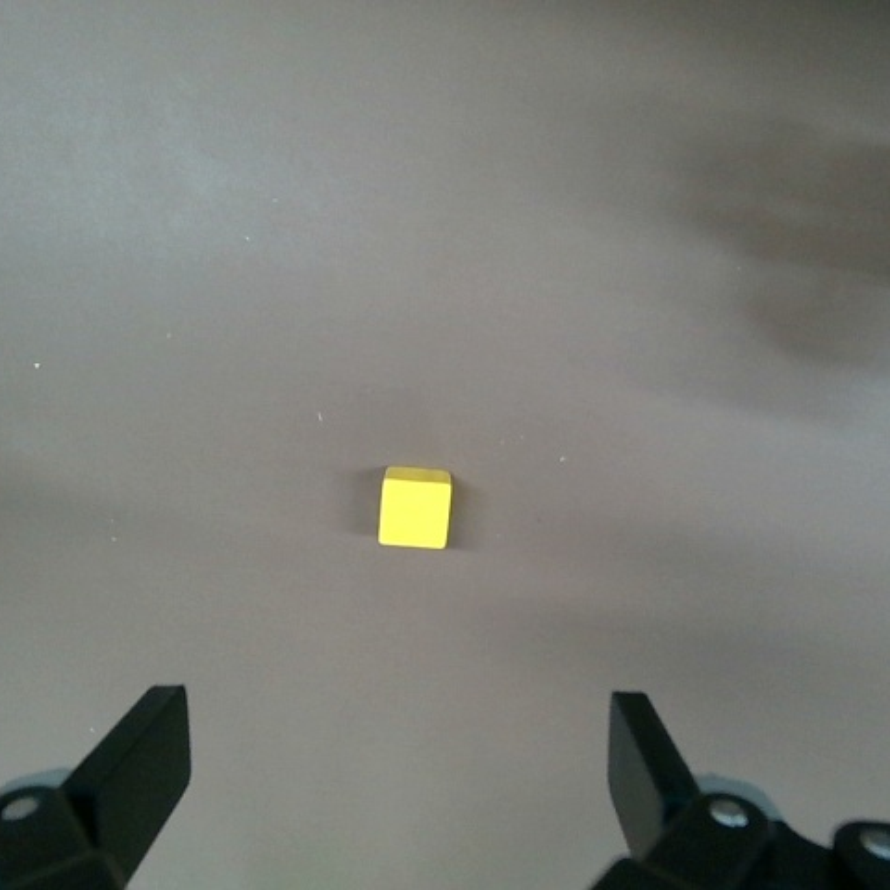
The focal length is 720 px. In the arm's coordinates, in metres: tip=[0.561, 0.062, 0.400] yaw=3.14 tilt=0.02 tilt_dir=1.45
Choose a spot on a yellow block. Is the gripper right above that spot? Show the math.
Yellow block: at (418, 495)
Spot straight below the gripper: (435, 453)
Offset right in the picture ≈ -0.012 m
Offset up in the picture ≈ -0.024 m
Picture right, in the arm's axes = (cos(yaw), sin(yaw)) = (cos(3.14), sin(3.14)) = (-1.000, 0.002)
Picture up, in the arm's axes = (-sin(yaw), cos(yaw)) = (-0.002, -1.000)
Move = offset right * picture right + offset up * picture up = -0.012 * (-1.000, 0.002) + (-0.024) * (-0.002, -1.000) = (0.012, 0.024) m
Goal = tip + move = (0.561, 0.062) + (0.012, 0.024) = (0.573, 0.086) m
Distance to move = sqrt(0.012^2 + 0.024^2) = 0.027 m
Lined up (within 0.02 m)? 0.027 >= 0.02, so no
